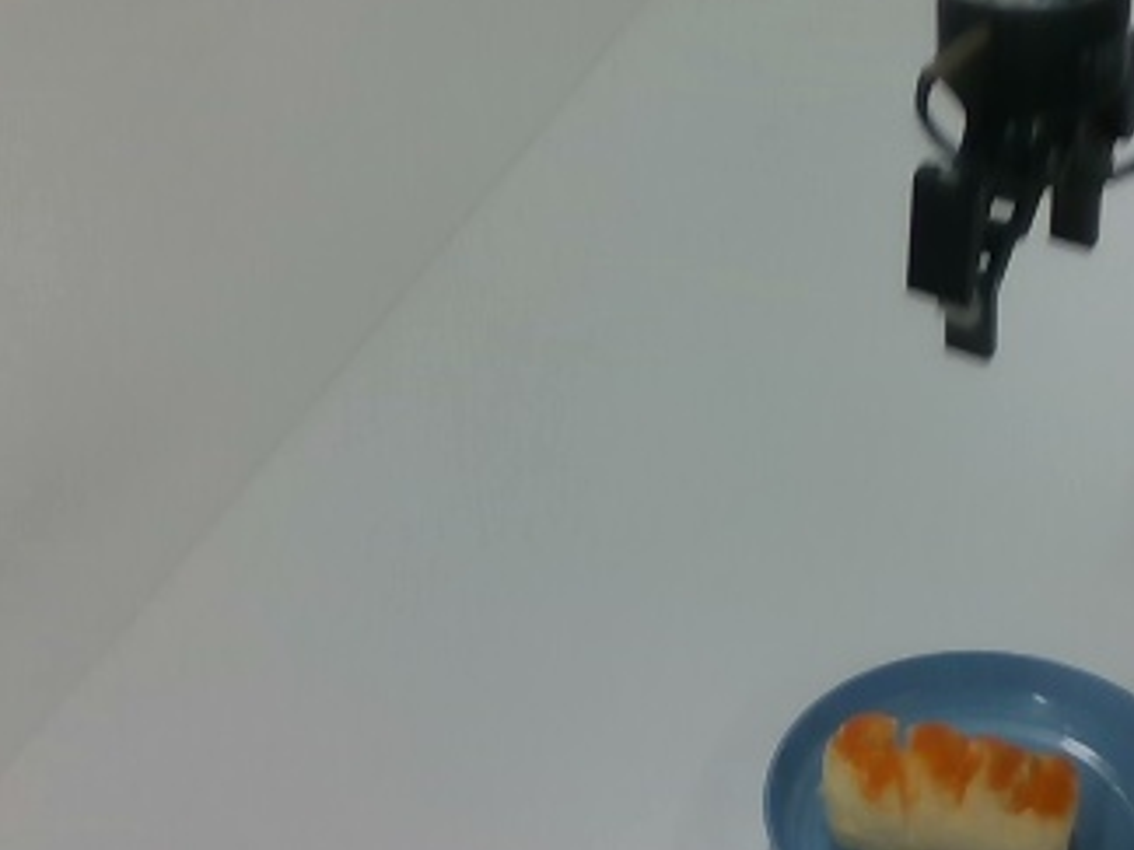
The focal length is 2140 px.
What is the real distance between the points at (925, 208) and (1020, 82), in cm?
6.0
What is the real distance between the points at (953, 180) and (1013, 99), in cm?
3.8
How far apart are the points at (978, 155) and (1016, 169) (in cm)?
2.1
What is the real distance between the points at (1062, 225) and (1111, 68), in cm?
13.7
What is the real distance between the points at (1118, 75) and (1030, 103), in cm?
3.8
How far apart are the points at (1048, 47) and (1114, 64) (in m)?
0.036
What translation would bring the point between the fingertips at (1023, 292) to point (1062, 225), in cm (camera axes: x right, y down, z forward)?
2.1, -3.1, 2.2
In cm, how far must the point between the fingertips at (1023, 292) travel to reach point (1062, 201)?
4.7
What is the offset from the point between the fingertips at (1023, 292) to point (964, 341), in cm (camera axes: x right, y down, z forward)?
-3.2, 2.3, -4.3
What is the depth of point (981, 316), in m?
0.875
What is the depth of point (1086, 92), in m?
0.815
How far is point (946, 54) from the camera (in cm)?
82.6
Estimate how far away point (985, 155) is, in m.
0.831
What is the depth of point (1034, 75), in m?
0.805
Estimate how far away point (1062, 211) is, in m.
0.940
